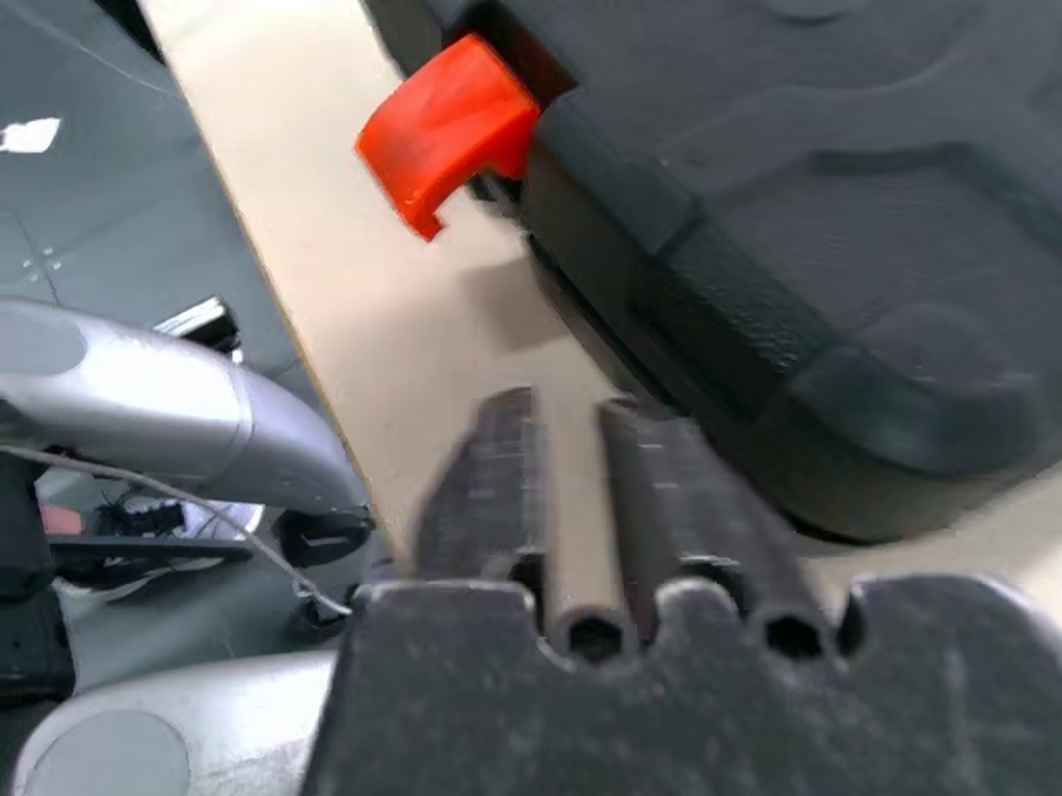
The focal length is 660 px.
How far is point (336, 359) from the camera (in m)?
0.188
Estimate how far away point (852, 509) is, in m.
0.121
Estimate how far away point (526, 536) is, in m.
0.071
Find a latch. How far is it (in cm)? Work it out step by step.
Position in the image: (448, 125)
Edge pixels: (382, 188), (521, 84)
Apparent size = √((521 − 382)² + (188 − 84)²) = 174 px
Real size ≈ 3.7 cm
Distance = focal length × real size / apparent size = 660 × 3.7 / 174 = 14.0 cm
